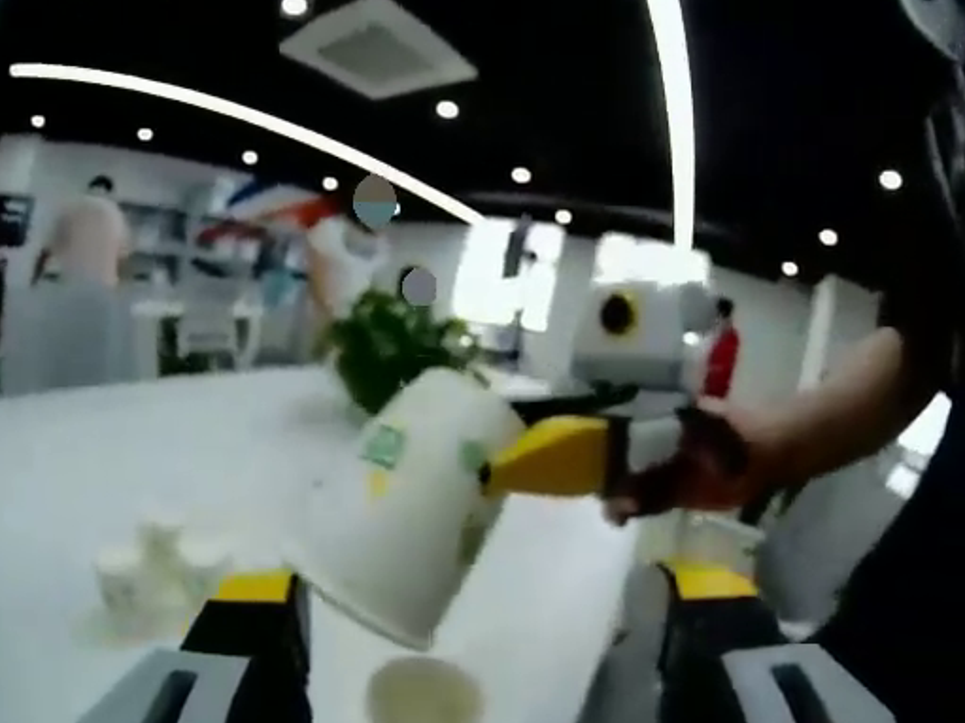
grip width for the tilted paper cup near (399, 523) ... 5 centimetres
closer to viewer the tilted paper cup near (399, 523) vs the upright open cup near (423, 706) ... The tilted paper cup
